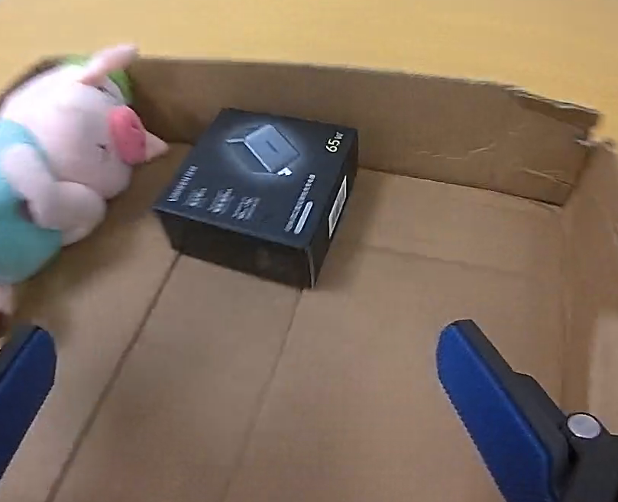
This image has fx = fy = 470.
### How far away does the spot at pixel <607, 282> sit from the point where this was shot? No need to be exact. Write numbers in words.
Two hundred twenty-nine millimetres.

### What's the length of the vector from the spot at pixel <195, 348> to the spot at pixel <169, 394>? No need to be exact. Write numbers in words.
Thirty-two millimetres.

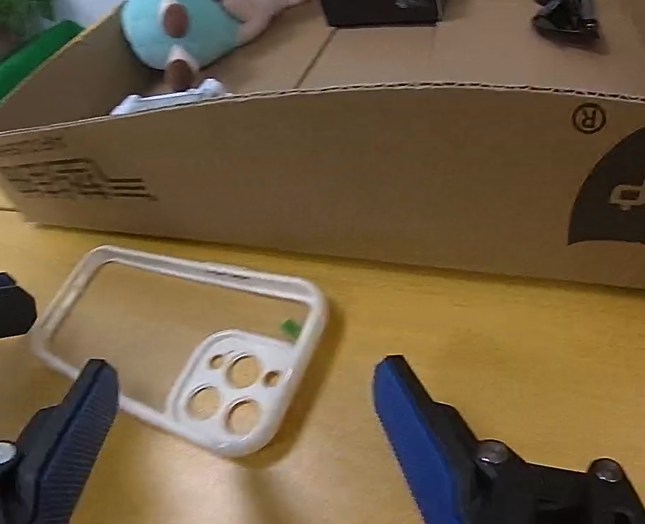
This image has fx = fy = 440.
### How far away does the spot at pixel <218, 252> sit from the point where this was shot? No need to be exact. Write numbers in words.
Two hundred eleven millimetres.

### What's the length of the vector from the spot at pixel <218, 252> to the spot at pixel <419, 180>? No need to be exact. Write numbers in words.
One hundred fifteen millimetres.

